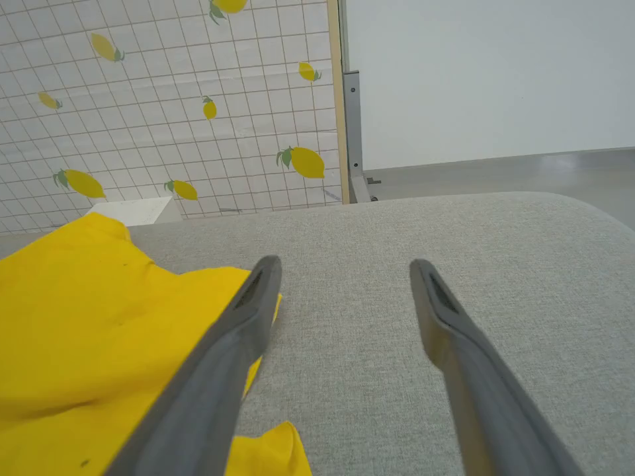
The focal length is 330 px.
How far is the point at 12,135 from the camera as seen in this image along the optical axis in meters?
0.774

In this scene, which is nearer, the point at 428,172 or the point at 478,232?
the point at 478,232

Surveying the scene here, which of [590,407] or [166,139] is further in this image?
[166,139]

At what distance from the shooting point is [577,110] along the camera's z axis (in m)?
0.873

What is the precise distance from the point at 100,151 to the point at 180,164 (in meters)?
0.188

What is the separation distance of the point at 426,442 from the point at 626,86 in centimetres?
116.6

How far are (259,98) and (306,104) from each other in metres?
0.103

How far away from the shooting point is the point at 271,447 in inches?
6.41

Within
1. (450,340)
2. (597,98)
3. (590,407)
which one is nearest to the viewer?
(450,340)

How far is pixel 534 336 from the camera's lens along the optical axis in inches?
8.11

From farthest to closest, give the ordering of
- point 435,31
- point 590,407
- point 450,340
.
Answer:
point 435,31 → point 590,407 → point 450,340

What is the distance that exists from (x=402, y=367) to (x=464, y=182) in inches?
37.43

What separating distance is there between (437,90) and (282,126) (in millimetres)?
441

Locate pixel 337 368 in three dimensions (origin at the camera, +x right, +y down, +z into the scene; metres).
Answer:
(0.012, 0.079, 0.195)

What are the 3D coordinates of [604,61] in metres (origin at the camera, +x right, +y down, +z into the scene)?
(0.758, -0.467, 0.792)

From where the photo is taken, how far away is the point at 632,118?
87.6 centimetres

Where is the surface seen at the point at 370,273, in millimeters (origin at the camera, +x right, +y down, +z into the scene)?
(43, 29, 261)

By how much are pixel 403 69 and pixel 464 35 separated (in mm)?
163

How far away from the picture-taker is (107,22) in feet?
2.082

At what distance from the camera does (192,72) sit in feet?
2.260

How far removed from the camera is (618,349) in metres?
0.197

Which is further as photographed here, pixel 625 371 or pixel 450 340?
pixel 625 371

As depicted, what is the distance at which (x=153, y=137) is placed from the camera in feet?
2.548
